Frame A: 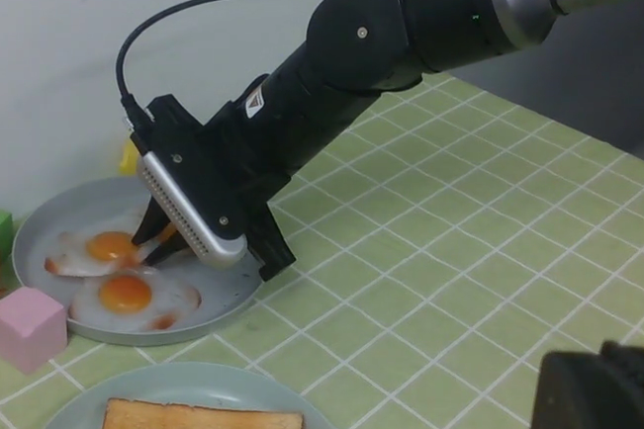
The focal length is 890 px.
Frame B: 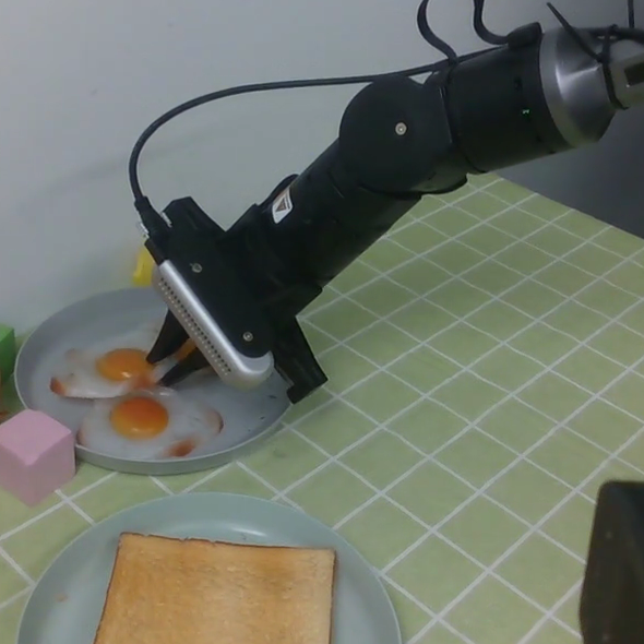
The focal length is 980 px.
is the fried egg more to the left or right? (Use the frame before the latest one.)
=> Left.
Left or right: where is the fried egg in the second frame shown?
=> Left.
